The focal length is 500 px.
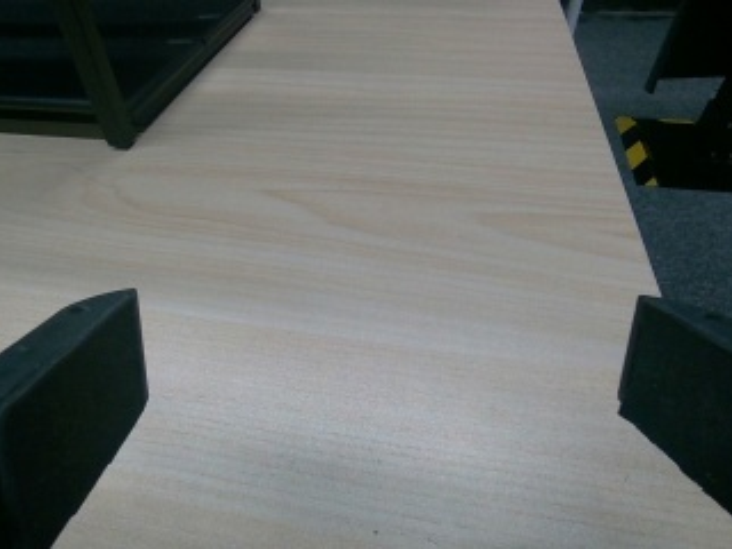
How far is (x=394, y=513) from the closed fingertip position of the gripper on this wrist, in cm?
11.5

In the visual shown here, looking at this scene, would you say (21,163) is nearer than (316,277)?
No

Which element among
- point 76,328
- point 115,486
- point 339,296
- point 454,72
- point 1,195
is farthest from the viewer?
point 454,72

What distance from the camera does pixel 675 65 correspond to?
146.7cm

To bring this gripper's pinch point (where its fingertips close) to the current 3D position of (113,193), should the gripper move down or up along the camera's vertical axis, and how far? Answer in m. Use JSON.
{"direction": "up", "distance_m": 0.065}

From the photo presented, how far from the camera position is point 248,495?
19.4 cm

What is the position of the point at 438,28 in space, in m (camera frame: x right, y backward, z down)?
(0.083, -0.581, -0.285)

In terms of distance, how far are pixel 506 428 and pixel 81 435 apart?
7.20 inches

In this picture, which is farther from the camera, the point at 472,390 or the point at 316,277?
the point at 316,277

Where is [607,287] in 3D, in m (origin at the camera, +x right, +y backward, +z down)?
(0.131, -0.278, 0.007)

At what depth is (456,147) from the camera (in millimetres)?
384

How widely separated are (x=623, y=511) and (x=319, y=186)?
255 mm

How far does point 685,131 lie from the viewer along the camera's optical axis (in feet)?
5.912

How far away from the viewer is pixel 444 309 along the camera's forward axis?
0.266m

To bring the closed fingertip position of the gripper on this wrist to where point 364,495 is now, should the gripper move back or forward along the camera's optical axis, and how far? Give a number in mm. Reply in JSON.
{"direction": "forward", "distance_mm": 83}

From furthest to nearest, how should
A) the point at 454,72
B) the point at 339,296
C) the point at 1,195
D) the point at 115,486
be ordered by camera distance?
the point at 454,72 > the point at 1,195 > the point at 339,296 > the point at 115,486

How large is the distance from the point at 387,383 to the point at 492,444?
0.053 meters

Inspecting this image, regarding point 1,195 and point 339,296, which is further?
point 1,195

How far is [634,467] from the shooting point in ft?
0.669

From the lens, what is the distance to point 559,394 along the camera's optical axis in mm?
229

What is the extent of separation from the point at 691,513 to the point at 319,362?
0.159 m

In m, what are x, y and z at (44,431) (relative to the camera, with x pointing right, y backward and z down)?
(-0.042, -0.062, 0.020)

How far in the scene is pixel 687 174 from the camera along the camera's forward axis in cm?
161.4

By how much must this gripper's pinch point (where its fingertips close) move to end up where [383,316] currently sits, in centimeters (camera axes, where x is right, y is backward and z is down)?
(0.7, -15.0, 1.6)

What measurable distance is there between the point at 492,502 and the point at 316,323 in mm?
117

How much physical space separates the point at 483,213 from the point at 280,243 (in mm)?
132

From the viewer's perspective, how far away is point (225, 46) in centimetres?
55.9
